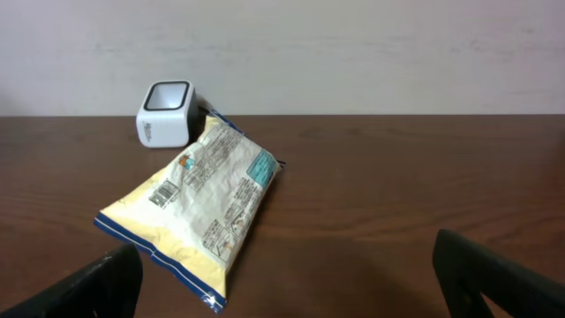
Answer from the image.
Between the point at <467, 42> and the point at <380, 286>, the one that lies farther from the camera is the point at <467, 42>.
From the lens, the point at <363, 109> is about 59.4 centimeters away.
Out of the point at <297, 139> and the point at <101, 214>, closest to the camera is the point at <101, 214>.
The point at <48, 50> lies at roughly 57.7 centimeters from the camera.
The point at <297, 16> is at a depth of 51.2 centimeters.
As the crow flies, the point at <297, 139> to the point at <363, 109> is 17.3 centimeters.
